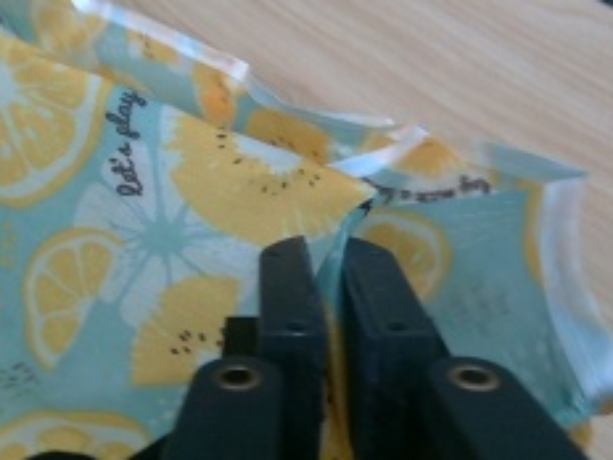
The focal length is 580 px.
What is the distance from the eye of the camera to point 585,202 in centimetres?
28.6

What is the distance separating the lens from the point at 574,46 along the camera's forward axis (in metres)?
0.334

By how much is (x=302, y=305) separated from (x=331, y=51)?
27.4 cm

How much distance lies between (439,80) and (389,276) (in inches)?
9.99

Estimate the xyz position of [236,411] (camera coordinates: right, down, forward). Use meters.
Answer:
(-0.008, 0.020, 0.063)

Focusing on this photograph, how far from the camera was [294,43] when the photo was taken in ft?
1.107

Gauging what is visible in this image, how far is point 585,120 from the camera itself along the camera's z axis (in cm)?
30.9

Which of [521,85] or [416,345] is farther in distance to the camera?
[521,85]

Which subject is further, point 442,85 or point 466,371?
point 442,85

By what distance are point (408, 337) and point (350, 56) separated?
0.280 meters

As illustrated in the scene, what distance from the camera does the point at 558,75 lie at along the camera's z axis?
12.77 inches

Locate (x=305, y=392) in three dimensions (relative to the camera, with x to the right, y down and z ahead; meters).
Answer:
(0.000, 0.022, 0.078)

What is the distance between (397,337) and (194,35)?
0.306 m

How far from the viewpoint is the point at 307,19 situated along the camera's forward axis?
34.7 centimetres

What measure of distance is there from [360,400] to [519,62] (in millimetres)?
297

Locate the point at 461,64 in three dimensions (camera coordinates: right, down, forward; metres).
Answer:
(0.086, -0.092, 0.329)

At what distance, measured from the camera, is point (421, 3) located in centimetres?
35.1

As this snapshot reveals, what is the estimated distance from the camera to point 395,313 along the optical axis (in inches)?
3.21

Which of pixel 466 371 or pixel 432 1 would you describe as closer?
pixel 466 371

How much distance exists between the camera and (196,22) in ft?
1.139

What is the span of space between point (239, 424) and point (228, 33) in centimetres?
31.5
